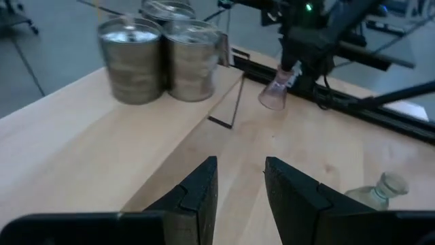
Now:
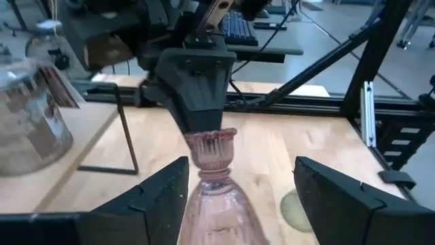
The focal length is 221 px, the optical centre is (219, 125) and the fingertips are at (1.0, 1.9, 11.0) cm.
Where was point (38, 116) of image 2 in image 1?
[210, 67]
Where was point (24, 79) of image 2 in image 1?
[215, 41]
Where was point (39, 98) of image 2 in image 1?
[216, 55]
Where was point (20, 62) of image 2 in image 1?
[212, 28]
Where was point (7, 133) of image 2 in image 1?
[195, 72]
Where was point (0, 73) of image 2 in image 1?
[200, 33]
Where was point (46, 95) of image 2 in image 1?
[218, 54]
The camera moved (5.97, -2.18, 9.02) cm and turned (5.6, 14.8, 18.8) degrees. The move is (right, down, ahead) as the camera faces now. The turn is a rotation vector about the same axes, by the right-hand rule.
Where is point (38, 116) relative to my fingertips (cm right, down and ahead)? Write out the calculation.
Same point in image 1: (210, 67)
Lens distortion: small
With the camera's turn undone = (210, 67) rotated by (-5.6, -14.8, -18.8) degrees = (137, 102)
Parallax in x = 137 - 38 = 99 px
Pixels from centre = 137 - 219 = -82 px
Depth = (focal length · move right - pixels from centre · move ahead) / parallax = (221 · 5.97 - (-82) · 9.02) / 99 = (1319.37 - (-739.64)) / 99 = 2059.01 / 99 = 20.8 cm
Right of the camera ≈ -17.3 cm
Down from the camera ≈ -0.8 cm
Offset = (right, down, depth) - fingertips = (-17.3, -0.8, 20.8) - (1.0, 1.9, 11.0) = (-18.3, -2.7, 9.8) cm
If I closed now, would that point be between the fingertips? no
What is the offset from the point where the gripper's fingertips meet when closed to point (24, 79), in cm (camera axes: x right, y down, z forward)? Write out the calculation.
Same point in image 1: (215, 41)
Lens distortion: small
With the camera's turn undone = (215, 41) rotated by (-5.6, -14.8, -18.8) degrees = (134, 76)
Parallax in x = 134 - 24 = 110 px
Pixels from centre = 134 - 219 = -85 px
Depth = (focal length · move right - pixels from centre · move ahead) / parallax = (221 · 5.97 - (-85) · 9.02) / 110 = (1319.37 - (-766.7)) / 110 = 2086.07 / 110 = 19.0 cm
Right of the camera ≈ -17.0 cm
Down from the camera ≈ -4.0 cm
Offset = (right, down, depth) - fingertips = (-17.0, -4.0, 19.0) - (1.0, 1.9, 11.0) = (-18.0, -5.9, 8.0) cm
If I closed now, would that point be between the fingertips? no
